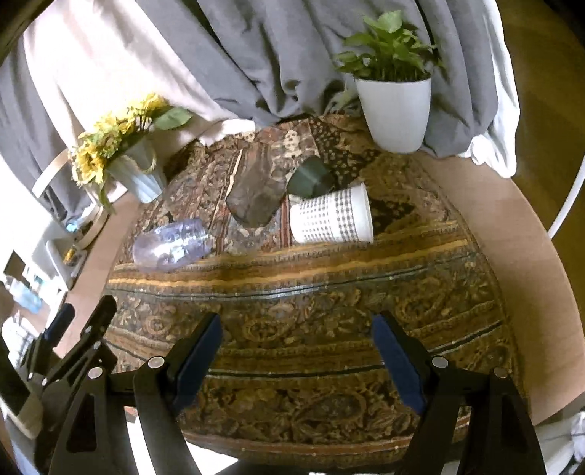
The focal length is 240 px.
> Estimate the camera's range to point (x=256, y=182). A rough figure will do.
34 centimetres
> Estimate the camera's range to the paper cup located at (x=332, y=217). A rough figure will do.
26 centimetres
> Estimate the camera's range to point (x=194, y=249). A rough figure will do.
32 centimetres
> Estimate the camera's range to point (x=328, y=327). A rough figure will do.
23 centimetres
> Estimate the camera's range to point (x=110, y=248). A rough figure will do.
48 centimetres
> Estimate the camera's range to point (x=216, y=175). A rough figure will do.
52 centimetres
